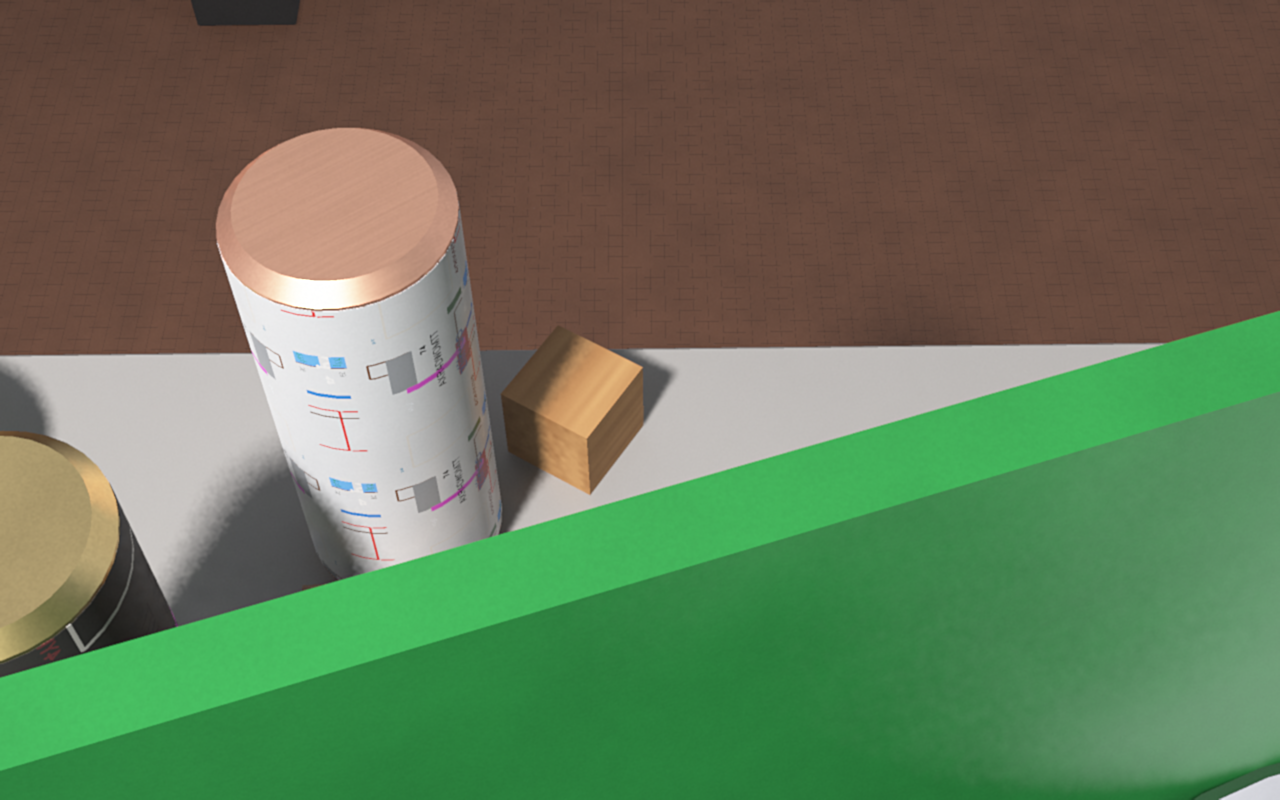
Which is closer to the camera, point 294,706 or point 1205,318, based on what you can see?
point 294,706

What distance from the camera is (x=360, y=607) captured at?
0.212 m

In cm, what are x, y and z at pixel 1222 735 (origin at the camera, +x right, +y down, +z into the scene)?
(11.8, 6.8, 34.3)

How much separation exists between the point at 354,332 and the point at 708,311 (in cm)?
124.1

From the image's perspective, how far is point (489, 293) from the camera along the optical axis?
1612mm

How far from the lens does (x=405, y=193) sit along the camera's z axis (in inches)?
14.58

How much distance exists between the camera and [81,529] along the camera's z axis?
32.1cm

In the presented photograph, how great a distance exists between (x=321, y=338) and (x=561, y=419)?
0.364ft

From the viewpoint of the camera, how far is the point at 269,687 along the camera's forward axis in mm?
206

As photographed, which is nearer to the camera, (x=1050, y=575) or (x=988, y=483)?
(x=988, y=483)

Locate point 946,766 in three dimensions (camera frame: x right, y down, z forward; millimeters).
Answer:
(55, 66, 305)

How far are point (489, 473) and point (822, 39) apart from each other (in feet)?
4.743

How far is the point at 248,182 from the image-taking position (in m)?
0.373

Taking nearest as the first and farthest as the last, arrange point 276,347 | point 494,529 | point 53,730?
point 53,730
point 276,347
point 494,529

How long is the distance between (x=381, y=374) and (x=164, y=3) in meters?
1.608

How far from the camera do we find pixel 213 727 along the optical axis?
20.8 cm

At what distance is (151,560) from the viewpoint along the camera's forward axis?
472mm

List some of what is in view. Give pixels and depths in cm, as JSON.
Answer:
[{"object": "can", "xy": [365, 343], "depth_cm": 36.8}]
